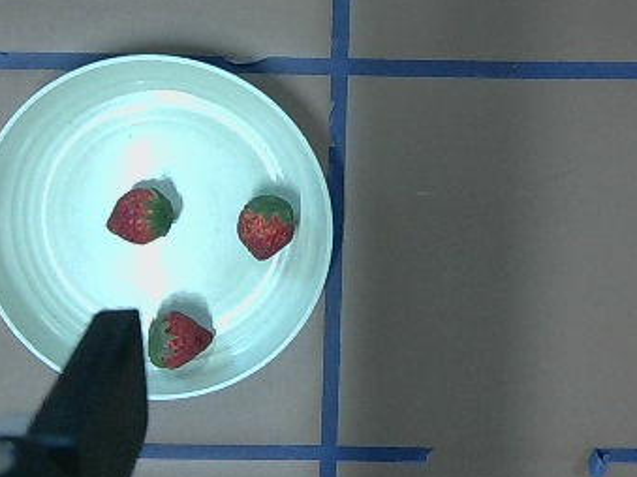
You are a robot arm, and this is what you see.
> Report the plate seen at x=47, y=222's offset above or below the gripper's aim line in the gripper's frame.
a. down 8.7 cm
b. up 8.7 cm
a
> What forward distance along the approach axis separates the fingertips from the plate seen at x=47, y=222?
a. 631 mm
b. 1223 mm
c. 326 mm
c
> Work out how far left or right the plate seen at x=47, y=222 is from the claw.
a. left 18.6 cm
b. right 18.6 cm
a
